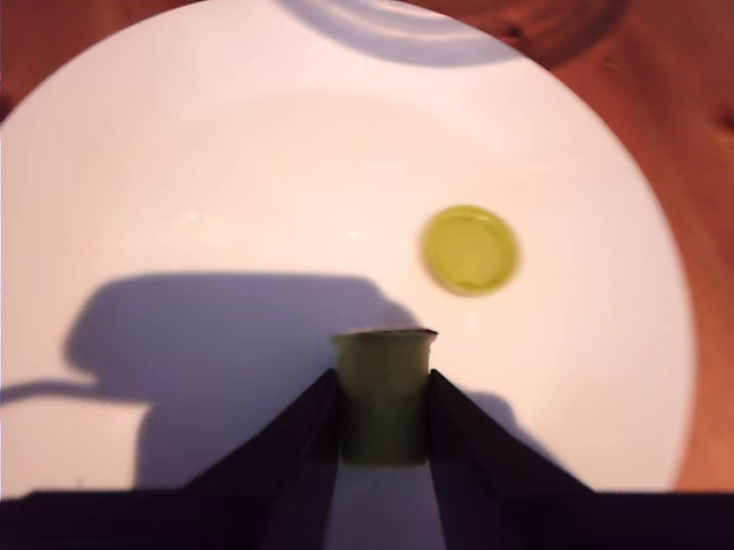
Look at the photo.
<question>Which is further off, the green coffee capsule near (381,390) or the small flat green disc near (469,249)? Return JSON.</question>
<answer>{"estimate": "small flat green disc"}</answer>
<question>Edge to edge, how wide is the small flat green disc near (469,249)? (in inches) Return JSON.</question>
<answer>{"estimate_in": 1.3}</answer>
